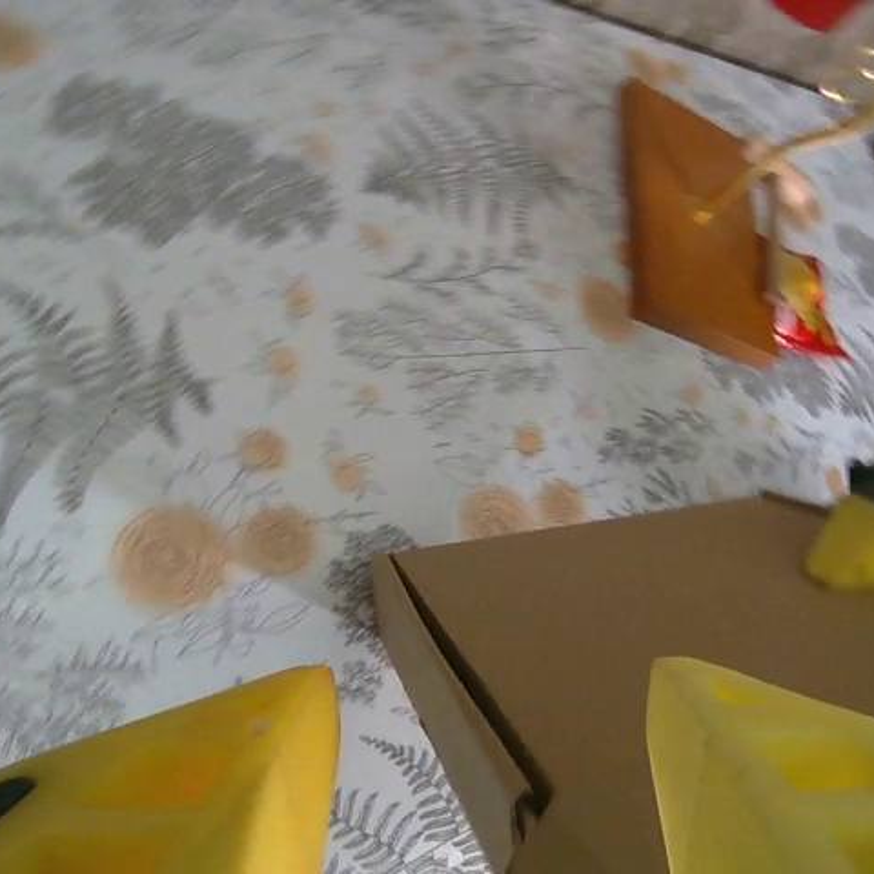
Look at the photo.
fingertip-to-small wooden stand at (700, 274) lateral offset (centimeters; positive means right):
+14.5
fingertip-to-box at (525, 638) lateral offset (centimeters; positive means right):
+1.2
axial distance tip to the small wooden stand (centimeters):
41.2
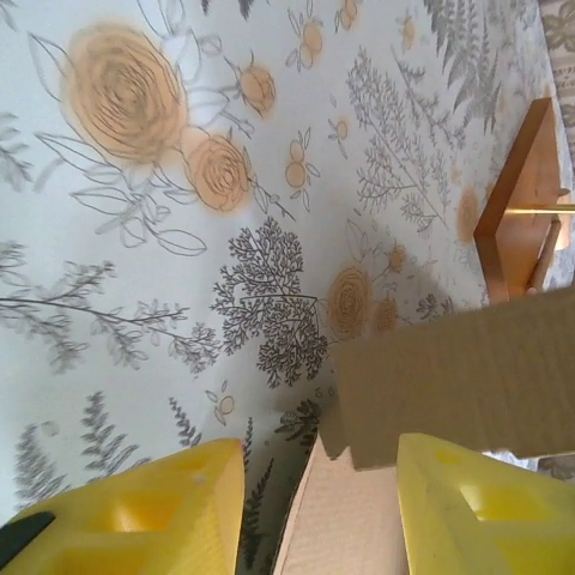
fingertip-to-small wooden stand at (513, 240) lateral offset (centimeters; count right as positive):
+17.6
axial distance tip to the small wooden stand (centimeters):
32.5
